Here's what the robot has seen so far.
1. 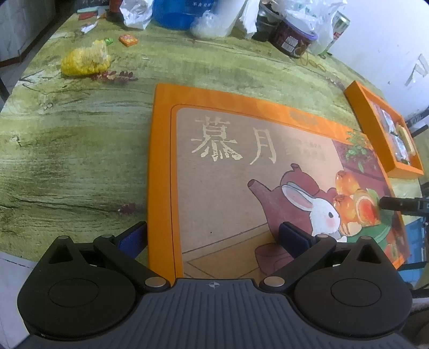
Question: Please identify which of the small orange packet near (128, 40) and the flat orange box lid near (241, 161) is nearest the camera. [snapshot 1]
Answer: That's the flat orange box lid.

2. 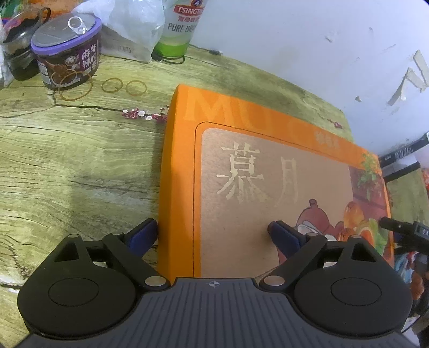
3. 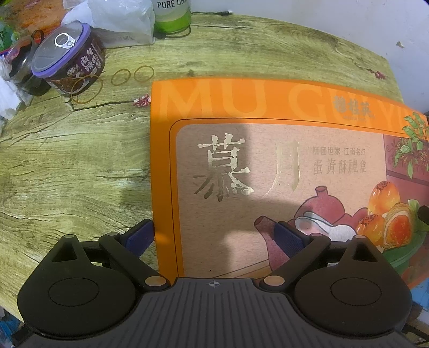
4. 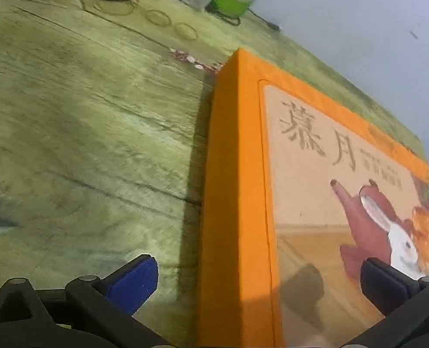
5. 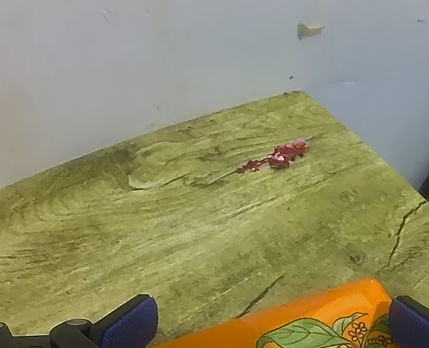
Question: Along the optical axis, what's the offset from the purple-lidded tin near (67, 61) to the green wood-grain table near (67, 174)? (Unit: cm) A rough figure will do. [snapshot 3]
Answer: Depth difference is 5 centimetres.

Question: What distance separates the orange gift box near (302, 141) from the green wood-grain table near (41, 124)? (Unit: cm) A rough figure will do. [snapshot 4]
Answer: Estimated: 19 centimetres.

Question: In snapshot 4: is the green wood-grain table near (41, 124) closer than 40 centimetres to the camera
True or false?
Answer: True.

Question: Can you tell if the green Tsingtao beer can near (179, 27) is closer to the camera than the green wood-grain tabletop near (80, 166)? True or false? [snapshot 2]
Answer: False.

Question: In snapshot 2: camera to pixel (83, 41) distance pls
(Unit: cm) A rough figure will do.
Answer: I'd say 16 centimetres.

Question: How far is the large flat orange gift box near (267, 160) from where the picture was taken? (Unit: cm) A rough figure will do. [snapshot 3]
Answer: About 14 centimetres from the camera.

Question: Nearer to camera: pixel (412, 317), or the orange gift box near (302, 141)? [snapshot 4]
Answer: Pixel (412, 317) is nearer the lens.

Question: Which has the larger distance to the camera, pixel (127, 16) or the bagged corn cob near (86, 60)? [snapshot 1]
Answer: Probably pixel (127, 16).

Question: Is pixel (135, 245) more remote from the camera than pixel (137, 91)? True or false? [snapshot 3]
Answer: False.

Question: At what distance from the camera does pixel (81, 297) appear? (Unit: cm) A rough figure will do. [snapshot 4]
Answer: Approximately 8 centimetres.

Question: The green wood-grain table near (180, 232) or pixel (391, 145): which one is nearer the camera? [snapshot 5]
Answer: Should be the green wood-grain table near (180, 232).

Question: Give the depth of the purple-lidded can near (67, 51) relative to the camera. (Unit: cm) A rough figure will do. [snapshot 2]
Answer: Estimated at 15 centimetres.

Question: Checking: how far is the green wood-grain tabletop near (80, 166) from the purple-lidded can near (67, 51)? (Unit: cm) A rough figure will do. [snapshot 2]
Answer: Looks like 14 centimetres.

